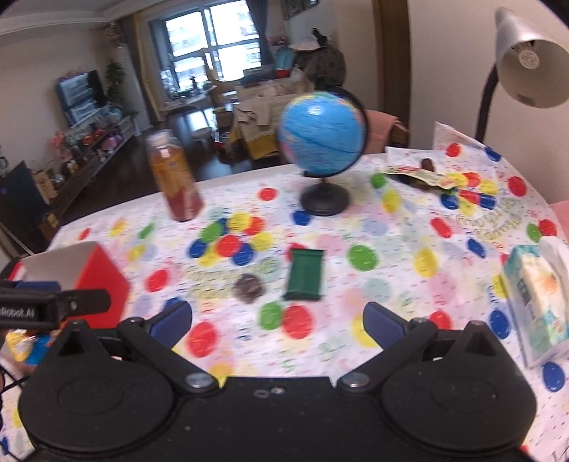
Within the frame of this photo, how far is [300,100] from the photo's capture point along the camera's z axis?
36.8cm

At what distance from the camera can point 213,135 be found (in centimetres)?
280.9

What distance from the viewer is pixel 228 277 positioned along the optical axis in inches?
15.77

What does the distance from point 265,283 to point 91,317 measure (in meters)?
0.263

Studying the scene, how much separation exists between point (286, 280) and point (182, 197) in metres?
0.266

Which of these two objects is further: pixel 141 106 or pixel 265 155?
pixel 141 106

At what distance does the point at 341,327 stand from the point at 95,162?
11.728ft

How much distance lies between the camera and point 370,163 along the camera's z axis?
1.793 ft

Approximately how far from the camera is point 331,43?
1653mm

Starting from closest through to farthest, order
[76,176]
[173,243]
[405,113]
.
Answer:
[173,243] < [405,113] < [76,176]

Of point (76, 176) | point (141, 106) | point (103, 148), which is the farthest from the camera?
point (141, 106)

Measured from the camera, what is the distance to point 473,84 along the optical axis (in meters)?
0.548

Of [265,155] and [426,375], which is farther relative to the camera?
[265,155]

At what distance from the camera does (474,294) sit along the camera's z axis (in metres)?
0.289

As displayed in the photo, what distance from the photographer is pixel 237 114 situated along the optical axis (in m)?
1.763

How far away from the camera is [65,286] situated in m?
0.410

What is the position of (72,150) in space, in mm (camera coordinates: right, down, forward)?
(-2579, -1135, 2413)

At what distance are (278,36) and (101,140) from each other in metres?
3.299

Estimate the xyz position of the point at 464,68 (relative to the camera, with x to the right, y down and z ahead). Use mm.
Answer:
(594, -556, 548)

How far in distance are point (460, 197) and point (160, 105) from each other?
509.6 cm

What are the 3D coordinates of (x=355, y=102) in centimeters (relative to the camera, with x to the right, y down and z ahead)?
(12.2, -22.2, 36.8)

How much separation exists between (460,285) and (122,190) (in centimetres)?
290.4

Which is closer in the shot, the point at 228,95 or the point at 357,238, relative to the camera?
the point at 357,238
